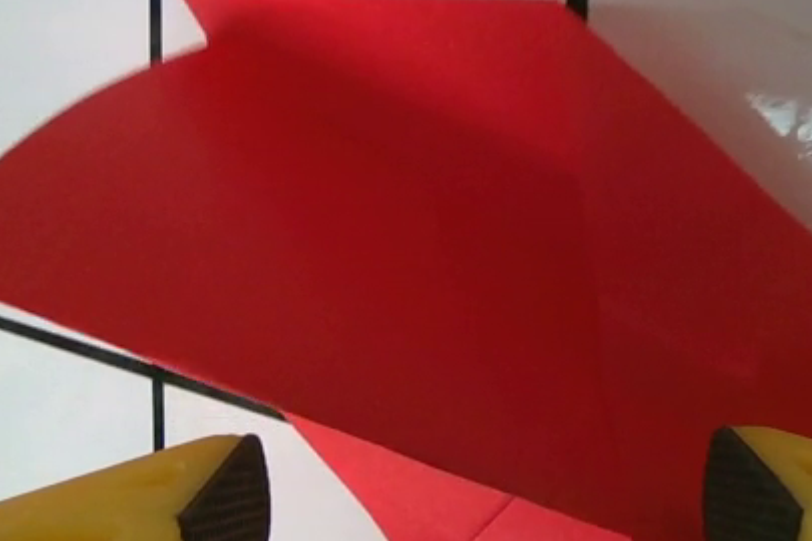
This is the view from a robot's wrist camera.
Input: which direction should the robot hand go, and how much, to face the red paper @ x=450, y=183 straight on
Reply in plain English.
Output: Relative to where the gripper currently aims, the red paper @ x=450, y=183 lies 0.6 cm to the left and 0.9 cm up.
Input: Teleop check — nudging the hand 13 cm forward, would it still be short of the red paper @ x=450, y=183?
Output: No
